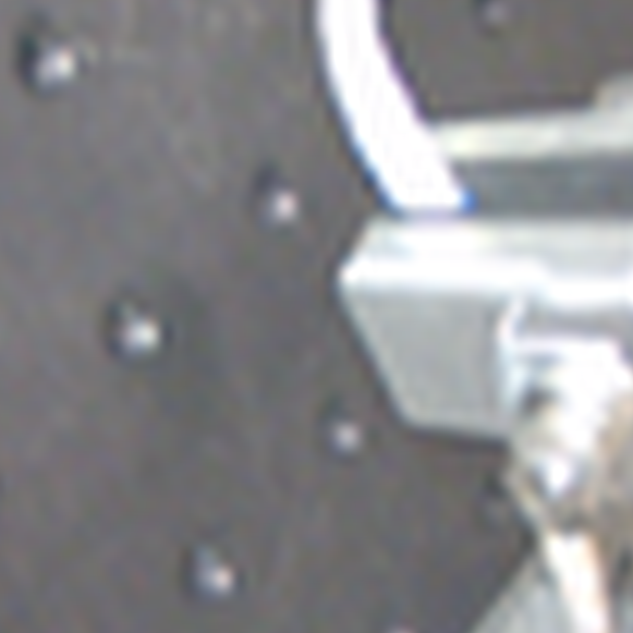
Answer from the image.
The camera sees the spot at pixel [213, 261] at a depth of 15.3 cm.
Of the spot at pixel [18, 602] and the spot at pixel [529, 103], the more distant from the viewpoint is the spot at pixel [529, 103].
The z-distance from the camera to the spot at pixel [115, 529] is 14.3 cm.
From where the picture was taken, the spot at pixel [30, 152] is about 13.5 cm away.
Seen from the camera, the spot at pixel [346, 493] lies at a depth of 16.9 cm.
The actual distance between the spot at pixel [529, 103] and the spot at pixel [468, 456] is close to 4.2 cm.
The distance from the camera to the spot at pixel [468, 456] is 18.8 cm.
